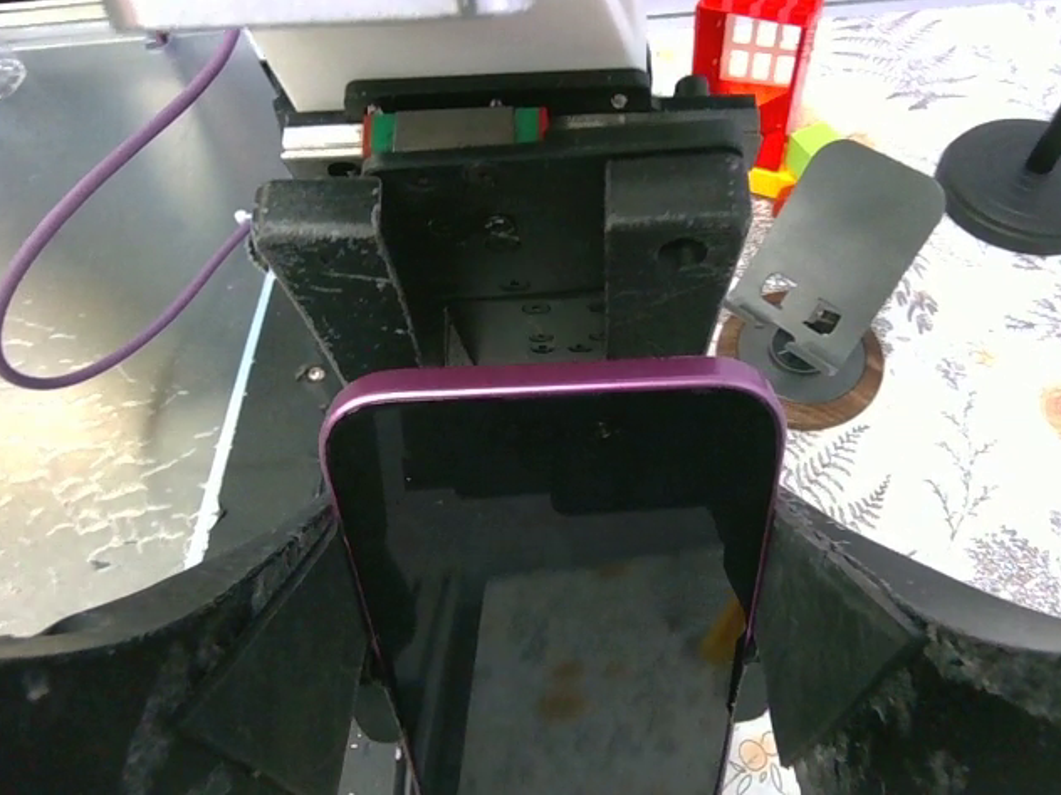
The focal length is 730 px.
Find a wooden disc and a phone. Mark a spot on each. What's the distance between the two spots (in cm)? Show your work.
Wooden disc: pixel (808, 416), depth ≈ 39.7 cm
Phone: pixel (556, 488), depth ≈ 11.3 cm
Gap in the image plane ≈ 13.4 cm
Depth gap = 39.7 - 11.3 = 28.4 cm
Straight-line distance = sqrt(gap in the image plane^2 + depth gap^2) = sqrt(13.4^2 + 28.4^2) = 31.4 cm
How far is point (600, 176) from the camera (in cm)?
11.7
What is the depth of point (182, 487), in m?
0.412
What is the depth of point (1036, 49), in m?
0.549
